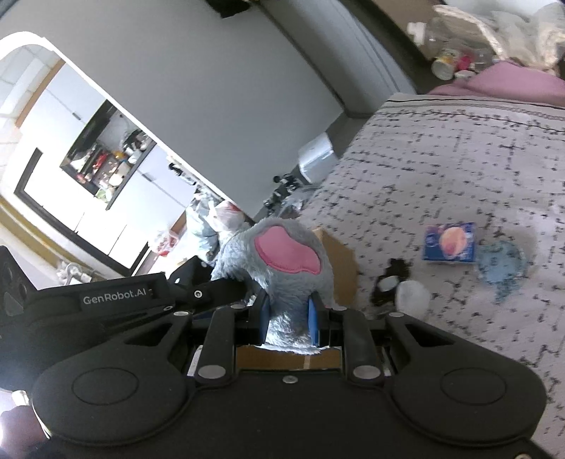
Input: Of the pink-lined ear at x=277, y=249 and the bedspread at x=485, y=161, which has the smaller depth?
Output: The pink-lined ear
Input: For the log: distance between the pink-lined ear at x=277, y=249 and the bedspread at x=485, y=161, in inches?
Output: 14.2 in
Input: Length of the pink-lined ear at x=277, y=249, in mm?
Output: 38 mm
